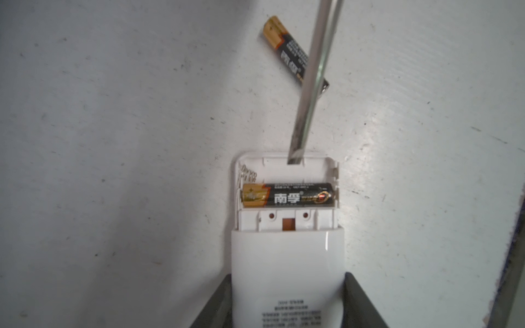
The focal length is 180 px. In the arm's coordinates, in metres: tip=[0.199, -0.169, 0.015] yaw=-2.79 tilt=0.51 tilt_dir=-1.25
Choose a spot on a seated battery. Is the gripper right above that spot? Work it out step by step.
Seated battery: pixel (286, 196)
Spot straight below the gripper: (282, 286)
Offset right in the picture ≈ 0.003 m
Offset up in the picture ≈ 0.043 m
Picture right, in the arm's axes = (cos(yaw), sin(yaw)) = (cos(-2.79), sin(-2.79)) = (-0.939, -0.344)
Picture up, in the arm's axes = (-sin(yaw), cos(yaw)) = (0.344, -0.939)
Move = offset right · picture right + offset up · picture up = 0.003 · (-0.939, -0.344) + 0.043 · (0.344, -0.939) = (0.012, -0.041) m
Goal = tip + move = (0.199, -0.169) + (0.012, -0.041) = (0.211, -0.210) m
Distance to move = √(0.012² + (-0.041)²) = 0.043 m
Lined up (within 0.02 m)? 0.043 ≥ 0.02, so no
